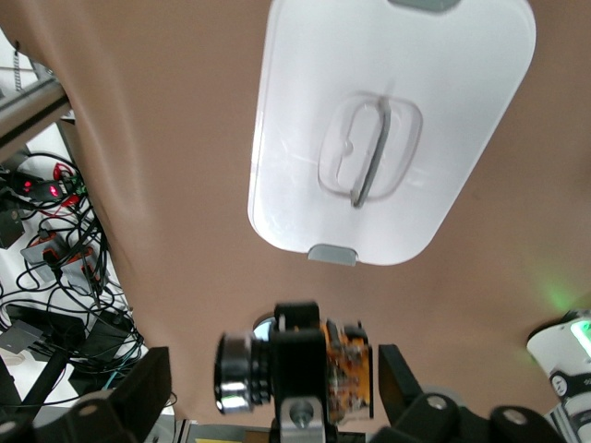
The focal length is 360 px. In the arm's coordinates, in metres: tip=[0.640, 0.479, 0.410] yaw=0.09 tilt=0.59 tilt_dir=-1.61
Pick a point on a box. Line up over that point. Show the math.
Box: at (389, 128)
Going straight down, the gripper lands at: (303, 121)
Gap right in the image ≈ 0.079 m
Gap up in the image ≈ 0.007 m
Image right, in the arm's axes = (cos(yaw), sin(yaw)) = (cos(0.09), sin(0.09)) = (0.996, 0.090)
Image up, in the arm's axes = (-sin(yaw), cos(yaw)) = (-0.090, 0.996)
Move = gap right × image right + gap up × image up = 0.079 × (0.996, 0.090) + 0.007 × (-0.090, 0.996) = (0.078, 0.014) m
Goal = tip + move = (0.640, 0.479) + (0.078, 0.014) = (0.718, 0.493) m
Length of the move = √(0.078² + 0.014²) = 0.079 m
Lined up to begin with (within 0.02 m)? 0.079 ≥ 0.02, so no
